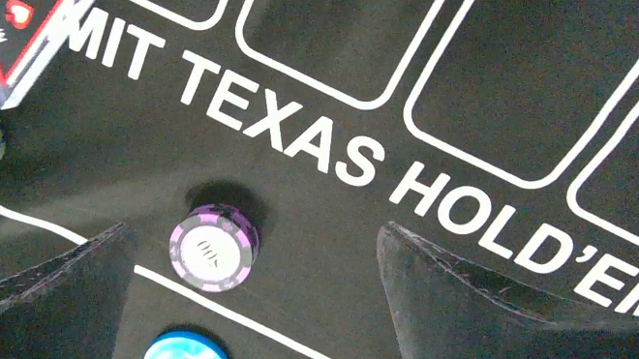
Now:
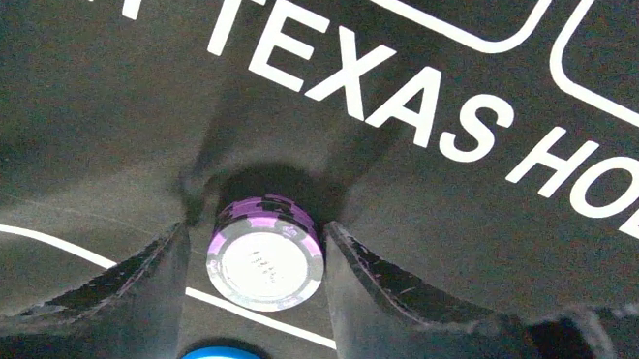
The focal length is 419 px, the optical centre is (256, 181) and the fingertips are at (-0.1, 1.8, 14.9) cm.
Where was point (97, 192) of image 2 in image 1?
[102, 196]
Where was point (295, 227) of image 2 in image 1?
[232, 223]
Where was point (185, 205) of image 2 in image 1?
[163, 209]
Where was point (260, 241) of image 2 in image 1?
[207, 232]
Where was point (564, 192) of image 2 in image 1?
[433, 212]
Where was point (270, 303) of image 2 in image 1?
[214, 284]
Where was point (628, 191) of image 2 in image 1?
[479, 213]
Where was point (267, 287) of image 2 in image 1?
[212, 271]
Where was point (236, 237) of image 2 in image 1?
[190, 229]
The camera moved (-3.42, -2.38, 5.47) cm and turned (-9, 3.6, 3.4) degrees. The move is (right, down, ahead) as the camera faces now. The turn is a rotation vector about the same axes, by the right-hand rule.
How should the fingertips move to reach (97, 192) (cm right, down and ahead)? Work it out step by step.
Match in image 1: (102, 196)
Lens distortion: small
Without the rotation = (102, 196) rotated by (9, -3.6, -3.4) degrees = (70, 140)
Disparity in y = 140 - 192 = -52 px
Pixels from centre = 140 - 181 = -41 px
Depth = (focal length * move down - pixels from centre * move ahead) / disparity = (419 * (-2.38) - (-41) * 5.47) / (-52) = (-997.22 - (-224.27)) / (-52) = -772.95 / (-52) = 14.9 cm
Right of the camera = (x - centre x) * depth / focal length = (97 - 256) * 14.9 / 419 = -5.7 cm
Down from the camera = (y - centre y) * depth / focal length = (192 - 181) * 14.9 / 419 = 0.4 cm
From the fingertips = (right, down, depth) - fingertips = (-5.7, 0.4, 14.9) - (-0.1, 1.8, 14.9) = (-5.6, -1.4, 0.0) cm
Would the fingertips close on that exact spot? no
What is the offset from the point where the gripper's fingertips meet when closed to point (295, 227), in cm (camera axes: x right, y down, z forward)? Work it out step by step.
Match in image 1: (232, 223)
Lens distortion: small
Without the rotation = (232, 223) rotated by (9, -3.6, -3.4) degrees = (206, 159)
Disparity in x = 206 - 295 = -89 px
Pixels from centre = 206 - 256 = -50 px
Depth = (focal length * move right - pixels from centre * move ahead) / disparity = (419 * (-3.42) - (-50) * 5.47) / (-89) = (-1432.98 - (-273.5)) / (-89) = -1159.48 / (-89) = 13.0 cm
Right of the camera = (x - centre x) * depth / focal length = (295 - 256) * 13.0 / 419 = 1.2 cm
Down from the camera = (y - centre y) * depth / focal length = (227 - 181) * 13.0 / 419 = 1.4 cm
From the fingertips = (right, down, depth) - fingertips = (1.2, 1.4, 13.0) - (-0.1, 1.8, 14.9) = (1.3, -0.4, -1.9) cm
Would the fingertips close on that exact spot? maybe
